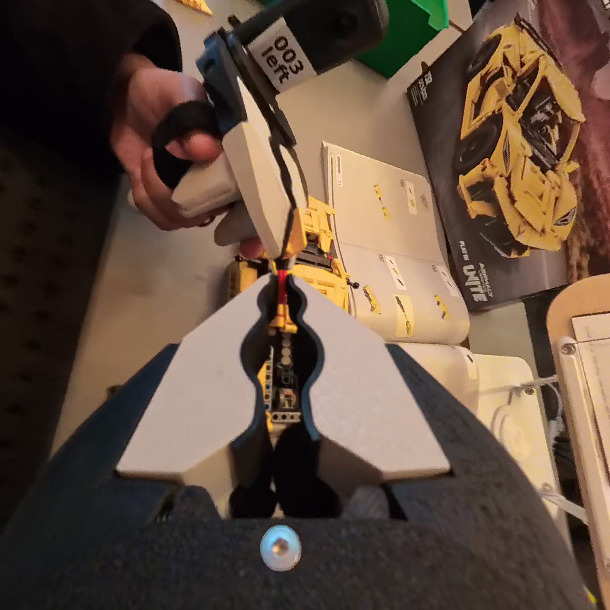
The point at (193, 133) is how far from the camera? 16.5 centimetres
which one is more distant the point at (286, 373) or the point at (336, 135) The point at (336, 135)
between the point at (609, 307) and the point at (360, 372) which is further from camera The point at (609, 307)
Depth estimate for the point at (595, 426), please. 33.6 centimetres
